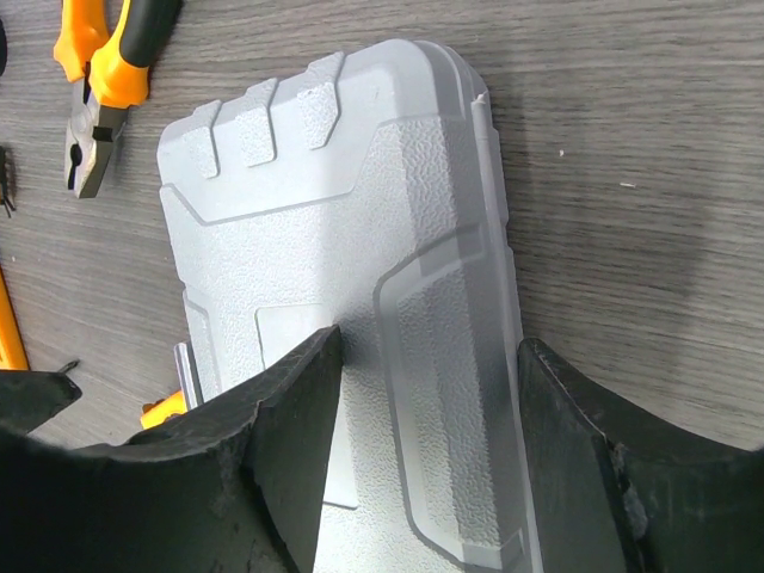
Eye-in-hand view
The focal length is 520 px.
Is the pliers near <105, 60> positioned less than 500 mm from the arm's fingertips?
yep

